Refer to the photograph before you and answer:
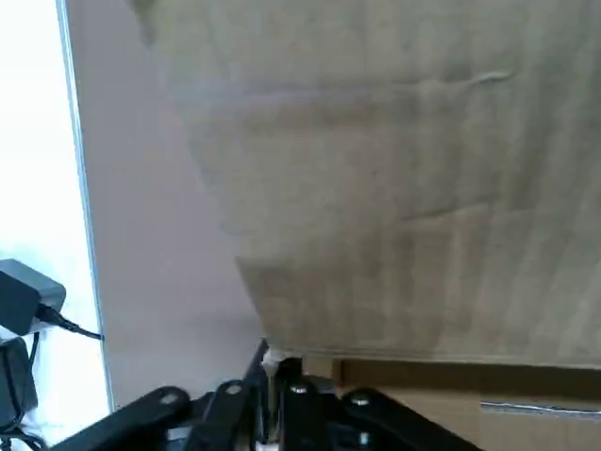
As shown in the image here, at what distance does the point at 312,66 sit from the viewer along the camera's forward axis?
0.249 feet

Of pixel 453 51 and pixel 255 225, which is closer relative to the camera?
pixel 453 51

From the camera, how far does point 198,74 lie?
0.078 m

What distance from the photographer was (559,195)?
0.288 ft

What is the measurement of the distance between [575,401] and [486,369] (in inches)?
2.44

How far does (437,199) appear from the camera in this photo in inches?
3.64

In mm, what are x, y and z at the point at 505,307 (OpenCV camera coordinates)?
(63, 25, 112)

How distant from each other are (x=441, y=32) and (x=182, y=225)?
315 mm

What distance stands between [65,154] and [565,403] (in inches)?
18.73

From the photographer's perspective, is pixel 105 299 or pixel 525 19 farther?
pixel 105 299

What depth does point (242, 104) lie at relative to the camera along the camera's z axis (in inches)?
3.20

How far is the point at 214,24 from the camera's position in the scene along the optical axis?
0.239ft

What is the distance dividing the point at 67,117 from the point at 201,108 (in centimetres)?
37.3

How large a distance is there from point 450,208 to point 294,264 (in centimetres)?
4.6

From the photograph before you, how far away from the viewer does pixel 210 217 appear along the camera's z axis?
34.3cm

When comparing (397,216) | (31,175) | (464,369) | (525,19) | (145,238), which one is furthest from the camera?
(31,175)

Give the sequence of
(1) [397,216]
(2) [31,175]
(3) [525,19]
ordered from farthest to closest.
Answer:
(2) [31,175] → (1) [397,216] → (3) [525,19]

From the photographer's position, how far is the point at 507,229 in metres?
0.096

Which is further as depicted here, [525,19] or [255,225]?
[255,225]

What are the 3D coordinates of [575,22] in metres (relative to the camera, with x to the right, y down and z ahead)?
(0.051, -0.037, 0.067)

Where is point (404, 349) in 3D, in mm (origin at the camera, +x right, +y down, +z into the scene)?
(36, 43, 127)

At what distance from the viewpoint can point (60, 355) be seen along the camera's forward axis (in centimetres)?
39.3

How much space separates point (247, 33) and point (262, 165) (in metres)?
0.029
